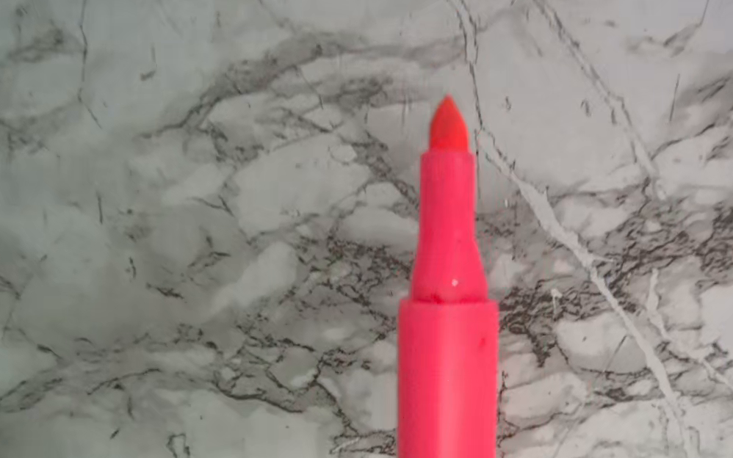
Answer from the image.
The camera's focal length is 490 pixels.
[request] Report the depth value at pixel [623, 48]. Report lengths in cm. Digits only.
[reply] 21.6
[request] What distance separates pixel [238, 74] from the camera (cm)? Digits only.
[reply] 24.4
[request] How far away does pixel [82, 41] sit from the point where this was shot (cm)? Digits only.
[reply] 26.2
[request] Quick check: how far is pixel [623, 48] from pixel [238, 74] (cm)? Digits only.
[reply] 17.2
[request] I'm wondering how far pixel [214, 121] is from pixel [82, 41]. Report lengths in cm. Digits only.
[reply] 7.6
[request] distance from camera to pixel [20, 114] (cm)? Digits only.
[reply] 25.6
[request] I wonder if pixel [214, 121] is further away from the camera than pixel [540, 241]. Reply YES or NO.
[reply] YES
